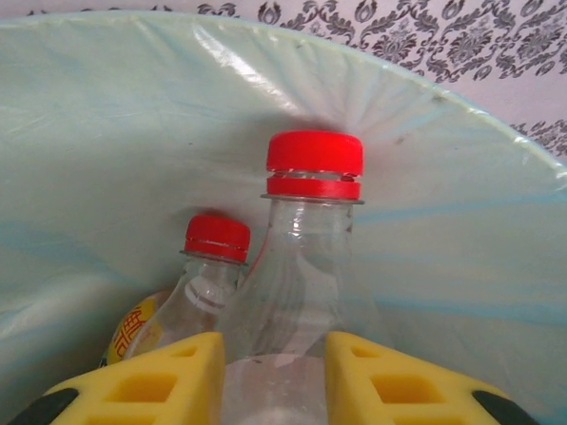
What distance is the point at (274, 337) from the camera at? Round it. 10 cm
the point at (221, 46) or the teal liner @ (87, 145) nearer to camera The point at (221, 46)
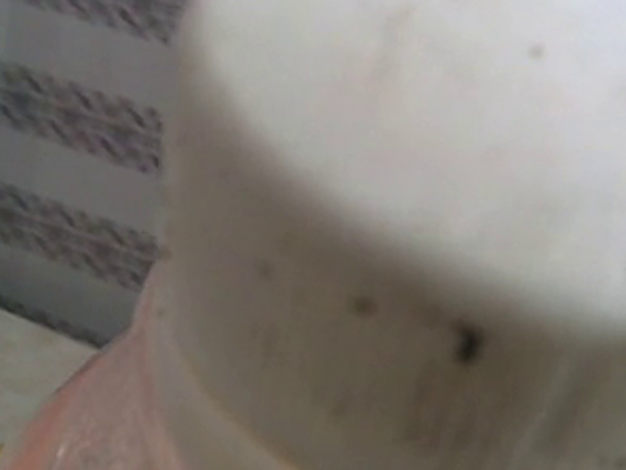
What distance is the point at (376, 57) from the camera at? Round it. 5 cm
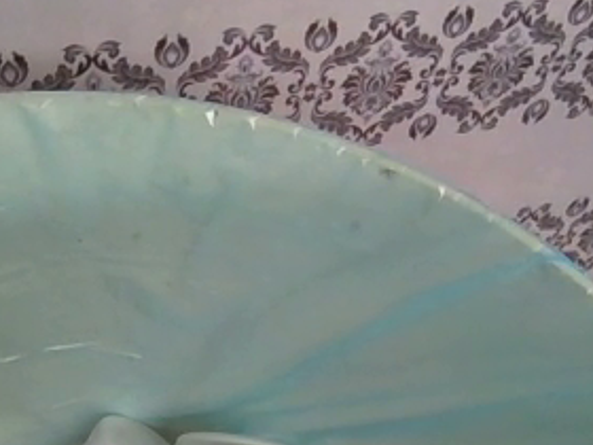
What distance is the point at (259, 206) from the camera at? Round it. 20 cm
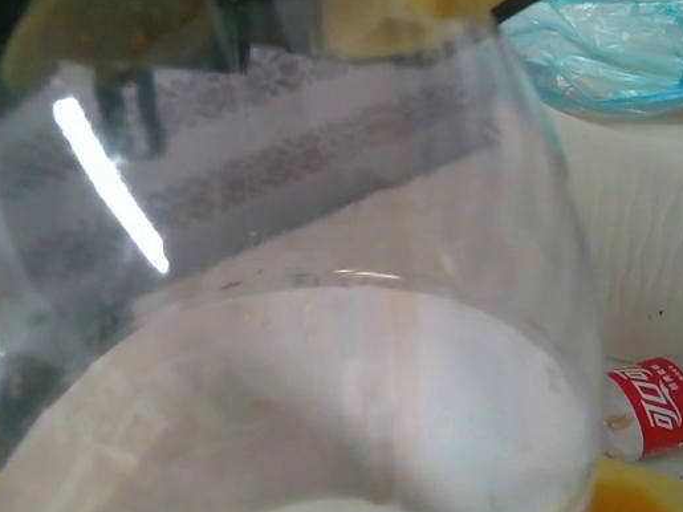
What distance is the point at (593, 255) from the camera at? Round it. 40 cm
